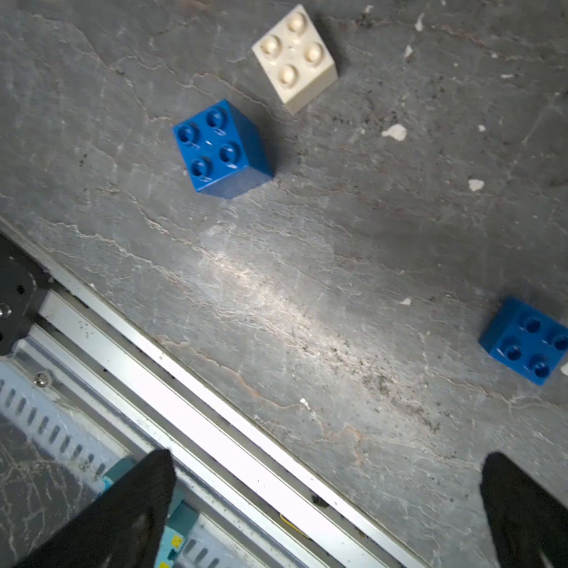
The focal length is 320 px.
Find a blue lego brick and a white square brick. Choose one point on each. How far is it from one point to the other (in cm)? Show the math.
Blue lego brick: pixel (226, 162), depth ≈ 15.0 cm
White square brick: pixel (292, 54), depth ≈ 16.0 cm
Offset across the image ≈ 6.2 cm
Depth offset = 16.0 − 15.0 = 1.0 cm
Distance = √(offset across the image² + depth offset²) = √(6.2² + 1.0²) = 6.3 cm
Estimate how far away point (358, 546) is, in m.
0.218
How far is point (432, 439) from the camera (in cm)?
20.0
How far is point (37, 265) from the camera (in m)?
0.219
